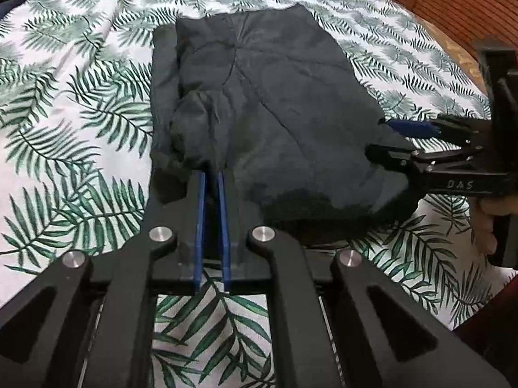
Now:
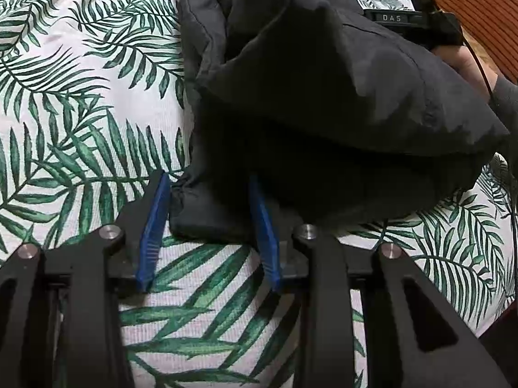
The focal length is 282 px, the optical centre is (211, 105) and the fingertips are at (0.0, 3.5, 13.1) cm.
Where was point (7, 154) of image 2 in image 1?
[34, 205]
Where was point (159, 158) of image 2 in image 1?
[136, 200]
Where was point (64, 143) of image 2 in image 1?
[72, 197]
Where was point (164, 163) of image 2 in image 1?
[139, 203]
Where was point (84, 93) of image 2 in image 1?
[83, 161]
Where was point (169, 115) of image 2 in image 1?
[145, 170]
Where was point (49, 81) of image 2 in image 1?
[58, 150]
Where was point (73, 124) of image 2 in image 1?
[77, 183]
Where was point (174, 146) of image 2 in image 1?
[147, 191]
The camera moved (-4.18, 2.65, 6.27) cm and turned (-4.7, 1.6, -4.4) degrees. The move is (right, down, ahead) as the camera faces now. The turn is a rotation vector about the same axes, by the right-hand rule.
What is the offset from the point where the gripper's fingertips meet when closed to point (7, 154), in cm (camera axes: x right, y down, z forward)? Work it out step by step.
Same point in image 1: (34, 205)
Lens distortion: too large to triangulate
Depth: about 11.7 cm
Right of the camera: about -10.6 cm
Down from the camera: about 2.6 cm
Offset = (right, down, depth) - fingertips = (-10.6, 2.6, 11.7) - (0.0, 3.5, 13.1) = (-10.6, -0.9, -1.4) cm
Between the fingers? no
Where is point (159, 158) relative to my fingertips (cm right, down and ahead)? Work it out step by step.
Same point in image 1: (136, 200)
Lens distortion: too large to triangulate
Depth: about 13.7 cm
Right of the camera = (x - centre x) * depth / focal length = (159 - 211) * 13.7 / 282 = -2.5 cm
Down from the camera = (y - centre y) * depth / focal length = (158 - 105) * 13.7 / 282 = 2.6 cm
Offset = (right, down, depth) - fingertips = (-2.5, 2.6, 13.7) - (0.0, 3.5, 13.1) = (-2.5, -0.9, 0.6) cm
Between the fingers? maybe
